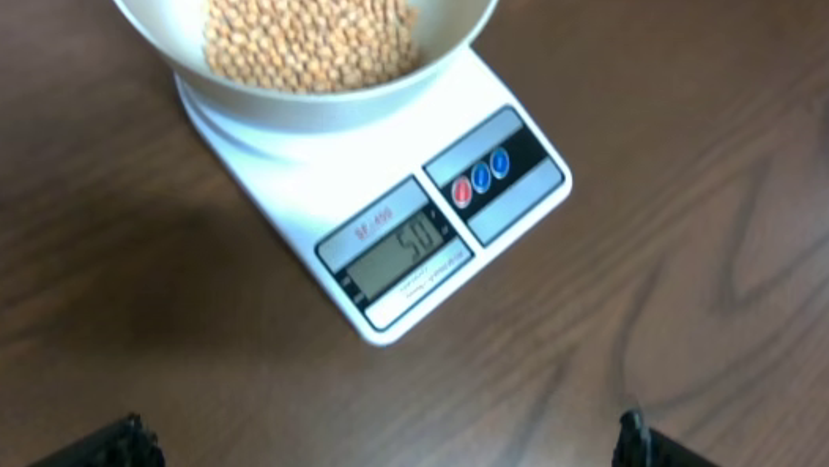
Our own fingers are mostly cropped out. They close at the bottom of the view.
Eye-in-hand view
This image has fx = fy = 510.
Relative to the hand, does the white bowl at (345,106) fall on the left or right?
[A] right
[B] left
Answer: B
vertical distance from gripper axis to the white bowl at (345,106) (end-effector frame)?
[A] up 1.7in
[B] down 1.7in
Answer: A
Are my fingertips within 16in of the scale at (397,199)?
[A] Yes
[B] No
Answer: A
